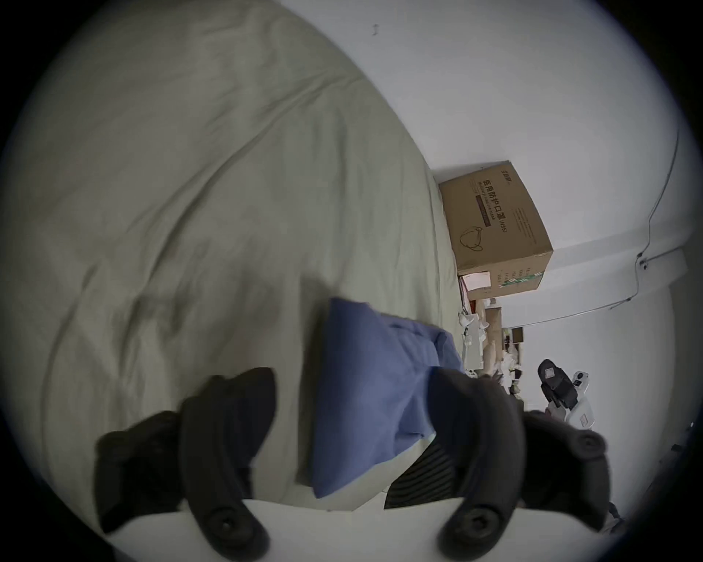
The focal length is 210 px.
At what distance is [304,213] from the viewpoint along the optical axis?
0.179 metres

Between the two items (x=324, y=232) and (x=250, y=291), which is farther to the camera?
(x=324, y=232)

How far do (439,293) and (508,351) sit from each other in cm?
286.8

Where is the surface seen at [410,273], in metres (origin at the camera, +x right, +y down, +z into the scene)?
(0.104, -0.014, 0.357)

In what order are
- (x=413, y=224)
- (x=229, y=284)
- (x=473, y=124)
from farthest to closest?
(x=473, y=124) → (x=413, y=224) → (x=229, y=284)

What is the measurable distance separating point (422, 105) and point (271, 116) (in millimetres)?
905

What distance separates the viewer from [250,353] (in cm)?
11.6

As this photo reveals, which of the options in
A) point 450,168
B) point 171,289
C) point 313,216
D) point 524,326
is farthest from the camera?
point 524,326

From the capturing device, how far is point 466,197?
982 millimetres

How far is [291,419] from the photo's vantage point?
124 mm

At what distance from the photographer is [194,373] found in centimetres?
8.6

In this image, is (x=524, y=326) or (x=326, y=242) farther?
(x=524, y=326)

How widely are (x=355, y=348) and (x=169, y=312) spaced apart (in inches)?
4.94

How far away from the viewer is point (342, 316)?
15.8 centimetres

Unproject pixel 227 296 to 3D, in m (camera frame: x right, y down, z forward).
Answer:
(-0.076, 0.009, 0.113)

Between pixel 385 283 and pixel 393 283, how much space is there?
0.026m

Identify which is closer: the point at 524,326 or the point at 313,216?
the point at 313,216

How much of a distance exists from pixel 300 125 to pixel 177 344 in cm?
24.6

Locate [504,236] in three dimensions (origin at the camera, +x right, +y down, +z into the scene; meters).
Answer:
(0.717, -0.211, 0.792)

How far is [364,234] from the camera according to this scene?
0.253 metres

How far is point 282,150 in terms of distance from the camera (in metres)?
0.167

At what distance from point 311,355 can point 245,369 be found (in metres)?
0.053

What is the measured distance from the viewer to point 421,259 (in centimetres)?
43.0
